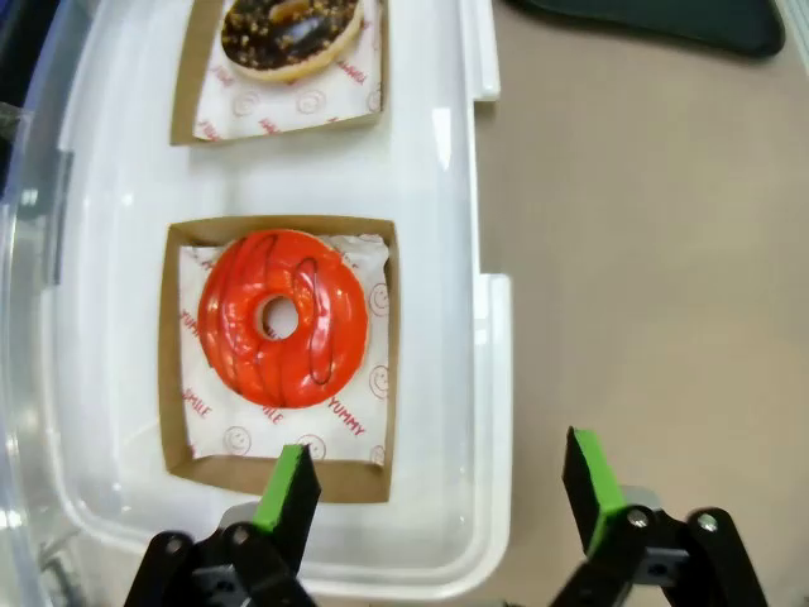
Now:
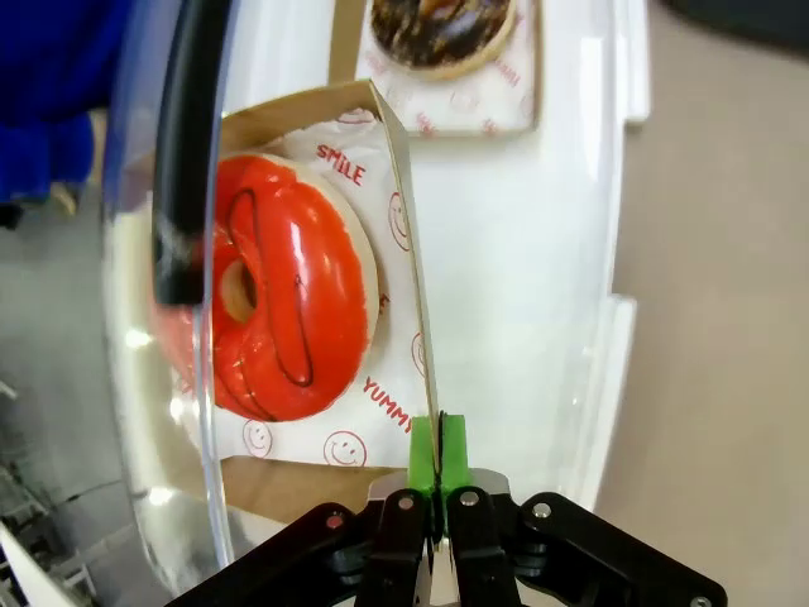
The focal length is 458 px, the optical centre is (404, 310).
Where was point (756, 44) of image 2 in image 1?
[602, 30]
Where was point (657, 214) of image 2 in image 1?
[517, 192]
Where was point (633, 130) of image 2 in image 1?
[483, 116]
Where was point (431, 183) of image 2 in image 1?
[277, 187]
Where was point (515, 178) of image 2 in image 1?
[364, 172]
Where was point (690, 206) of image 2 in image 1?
[551, 181]
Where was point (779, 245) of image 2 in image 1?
[650, 209]
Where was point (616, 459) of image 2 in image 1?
[518, 464]
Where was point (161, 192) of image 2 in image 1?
moved
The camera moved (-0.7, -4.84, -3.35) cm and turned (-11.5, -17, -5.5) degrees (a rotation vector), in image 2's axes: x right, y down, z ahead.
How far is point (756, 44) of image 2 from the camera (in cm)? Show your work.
In image 1: (602, 30)
Lens distortion: too large to triangulate
Estimated depth ≈ 19.5 cm
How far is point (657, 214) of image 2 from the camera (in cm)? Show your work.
In image 1: (517, 192)
Lens distortion: too large to triangulate
Estimated depth ≈ 24.2 cm
